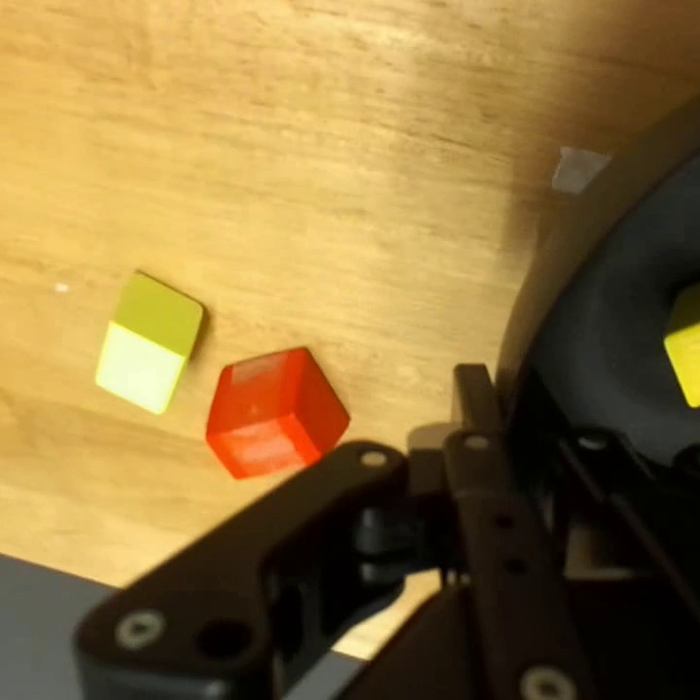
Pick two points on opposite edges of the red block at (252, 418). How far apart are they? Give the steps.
Real span ≈ 5.0 cm
Edges: (206, 430), (337, 397)
Apparent span = √((337 - 206)² + (430 - 397)²) = 135 px
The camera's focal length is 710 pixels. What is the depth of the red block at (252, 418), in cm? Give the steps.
Distance = focal length · real span / apparent span = 710 · 5.0 / 135 = 26.3 cm
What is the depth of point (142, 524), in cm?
36.6
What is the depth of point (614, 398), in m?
0.209
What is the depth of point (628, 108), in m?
0.189
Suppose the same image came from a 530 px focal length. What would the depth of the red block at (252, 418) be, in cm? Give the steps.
Distance = focal length · real span / apparent span = 530 · 5.0 / 135 = 19.6 cm
